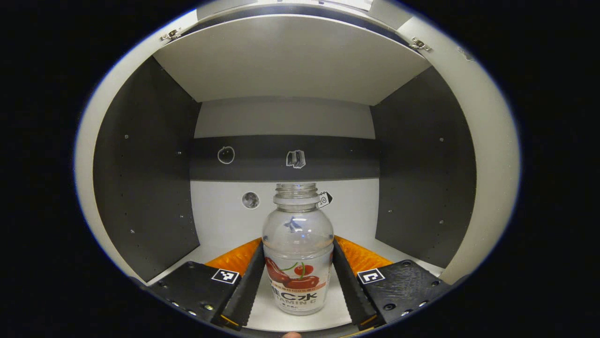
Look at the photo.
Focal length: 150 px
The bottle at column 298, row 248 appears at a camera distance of 9.4 centimeters.
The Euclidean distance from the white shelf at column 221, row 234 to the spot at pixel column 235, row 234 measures 3.7 centimeters.
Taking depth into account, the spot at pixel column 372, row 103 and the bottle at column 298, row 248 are 39.8 centimeters apart.
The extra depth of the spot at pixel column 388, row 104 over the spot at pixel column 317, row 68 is 6.3 centimeters.
